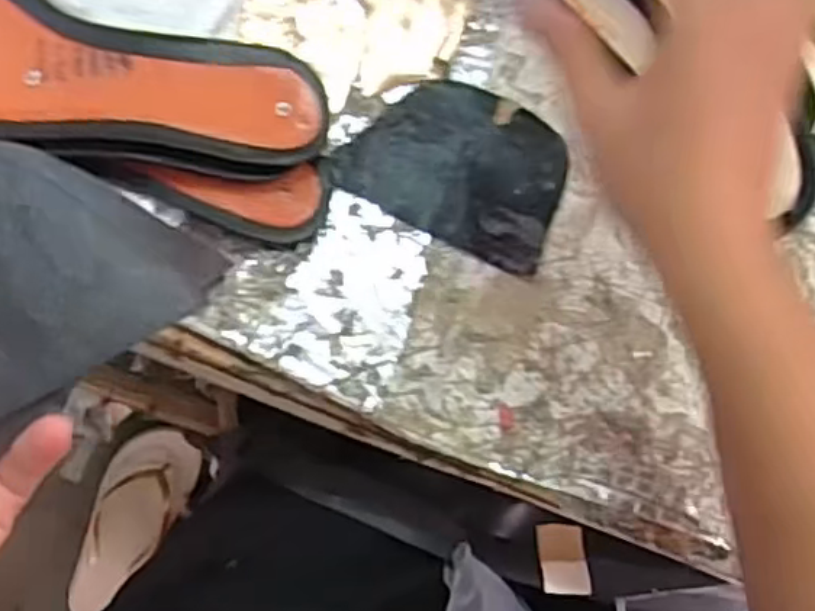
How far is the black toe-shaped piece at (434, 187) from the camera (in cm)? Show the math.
Endpoints: (335, 148), (544, 248)
Real span ≈ 11.4 cm
Apparent span = sqrt((544 - 335)^2 + (248 - 148)^2) = 232 px
Focal length ≈ 880 px
Depth = focal length * real span / apparent span = 880 * 11.4 / 232 = 43.2 cm
